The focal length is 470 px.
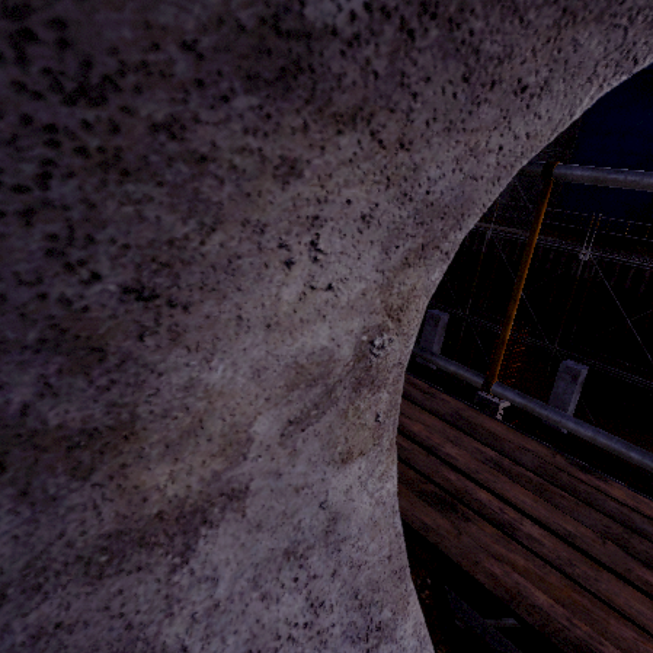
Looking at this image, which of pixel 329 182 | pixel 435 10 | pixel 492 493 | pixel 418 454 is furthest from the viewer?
pixel 418 454

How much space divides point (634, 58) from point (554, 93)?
0.10 metres

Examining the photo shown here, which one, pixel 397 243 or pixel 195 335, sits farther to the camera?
pixel 397 243

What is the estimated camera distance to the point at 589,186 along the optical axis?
21806 mm

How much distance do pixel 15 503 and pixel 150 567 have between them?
0.21 meters

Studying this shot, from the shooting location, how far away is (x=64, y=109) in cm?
32

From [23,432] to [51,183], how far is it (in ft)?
0.90

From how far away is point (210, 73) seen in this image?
36 cm

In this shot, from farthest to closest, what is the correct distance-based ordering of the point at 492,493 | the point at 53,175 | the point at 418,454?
the point at 418,454, the point at 492,493, the point at 53,175

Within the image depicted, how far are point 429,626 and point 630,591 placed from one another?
0.96 meters

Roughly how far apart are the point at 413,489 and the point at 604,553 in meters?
0.80

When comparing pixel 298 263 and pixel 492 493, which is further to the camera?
pixel 492 493

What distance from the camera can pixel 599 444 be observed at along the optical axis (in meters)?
0.97

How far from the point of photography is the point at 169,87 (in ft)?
1.15

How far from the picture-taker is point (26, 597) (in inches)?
21.0

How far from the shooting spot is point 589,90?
2.04 feet

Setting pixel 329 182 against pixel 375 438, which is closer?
pixel 329 182

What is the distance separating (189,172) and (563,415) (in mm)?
932

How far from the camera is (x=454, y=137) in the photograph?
583 mm

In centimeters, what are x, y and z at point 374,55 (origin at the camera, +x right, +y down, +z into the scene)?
(4, -25, 41)

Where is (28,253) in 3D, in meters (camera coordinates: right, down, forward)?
(-0.26, -0.06, 0.39)

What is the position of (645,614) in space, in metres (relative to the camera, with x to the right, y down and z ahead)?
(1.15, 1.04, 1.82)

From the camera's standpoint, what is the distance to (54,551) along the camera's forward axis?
55 cm
